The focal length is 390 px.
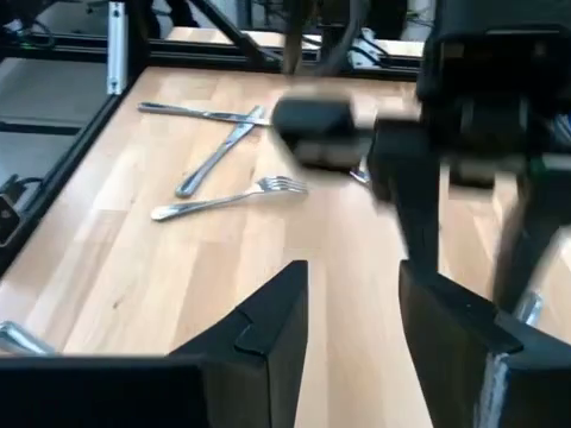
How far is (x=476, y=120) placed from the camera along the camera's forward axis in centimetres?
15.0

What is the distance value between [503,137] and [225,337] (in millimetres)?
135

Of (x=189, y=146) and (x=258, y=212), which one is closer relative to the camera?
(x=258, y=212)

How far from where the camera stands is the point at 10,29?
73.6 cm

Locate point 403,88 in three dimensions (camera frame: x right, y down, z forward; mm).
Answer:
(220, -233, 700)

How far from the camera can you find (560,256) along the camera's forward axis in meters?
0.429

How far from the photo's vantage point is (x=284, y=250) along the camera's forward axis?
437mm

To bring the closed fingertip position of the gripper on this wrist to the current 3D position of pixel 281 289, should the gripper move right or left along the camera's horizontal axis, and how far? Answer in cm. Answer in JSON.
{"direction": "left", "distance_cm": 2.1}

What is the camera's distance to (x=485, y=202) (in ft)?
1.613

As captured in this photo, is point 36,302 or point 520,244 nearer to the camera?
point 520,244

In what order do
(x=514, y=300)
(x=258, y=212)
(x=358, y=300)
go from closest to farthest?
(x=514, y=300) < (x=358, y=300) < (x=258, y=212)

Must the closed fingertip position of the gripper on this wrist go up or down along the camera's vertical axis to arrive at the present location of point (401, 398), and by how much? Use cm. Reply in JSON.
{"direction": "down", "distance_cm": 14.1}

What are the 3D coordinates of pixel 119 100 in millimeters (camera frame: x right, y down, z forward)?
(-267, -184, 649)

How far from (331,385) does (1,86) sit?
2761 mm

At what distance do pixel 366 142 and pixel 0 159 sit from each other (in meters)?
2.199

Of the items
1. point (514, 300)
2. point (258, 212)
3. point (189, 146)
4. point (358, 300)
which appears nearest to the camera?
point (514, 300)

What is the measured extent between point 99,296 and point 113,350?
0.063 metres

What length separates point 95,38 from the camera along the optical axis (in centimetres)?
77.3

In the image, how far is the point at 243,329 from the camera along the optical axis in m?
0.066

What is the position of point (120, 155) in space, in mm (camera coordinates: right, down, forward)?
(-225, -81, 553)

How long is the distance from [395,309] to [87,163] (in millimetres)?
438

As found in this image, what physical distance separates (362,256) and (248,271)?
127 millimetres

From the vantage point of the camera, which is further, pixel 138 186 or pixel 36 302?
pixel 138 186

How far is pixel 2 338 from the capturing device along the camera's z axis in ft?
1.200

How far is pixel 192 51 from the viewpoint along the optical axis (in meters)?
0.748

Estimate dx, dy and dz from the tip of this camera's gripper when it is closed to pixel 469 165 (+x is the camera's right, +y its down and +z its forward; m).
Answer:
(0.059, -0.039, 0.053)

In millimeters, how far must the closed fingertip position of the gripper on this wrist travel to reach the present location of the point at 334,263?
320
